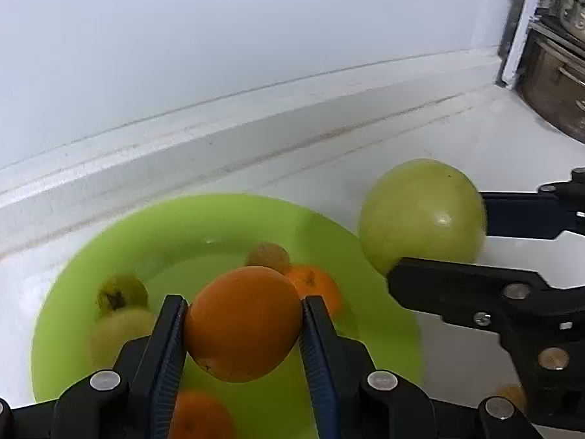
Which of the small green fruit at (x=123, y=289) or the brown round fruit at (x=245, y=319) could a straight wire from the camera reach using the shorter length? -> the brown round fruit
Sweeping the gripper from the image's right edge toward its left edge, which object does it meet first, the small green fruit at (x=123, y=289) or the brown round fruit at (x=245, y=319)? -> the brown round fruit
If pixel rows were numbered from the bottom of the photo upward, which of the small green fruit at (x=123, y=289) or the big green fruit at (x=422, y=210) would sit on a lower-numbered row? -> the small green fruit
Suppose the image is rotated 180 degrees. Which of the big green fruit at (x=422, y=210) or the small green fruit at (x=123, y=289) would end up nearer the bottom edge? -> the big green fruit
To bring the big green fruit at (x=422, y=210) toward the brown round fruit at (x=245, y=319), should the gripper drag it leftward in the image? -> yes
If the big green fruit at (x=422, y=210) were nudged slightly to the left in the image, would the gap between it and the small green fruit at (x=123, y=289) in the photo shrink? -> yes
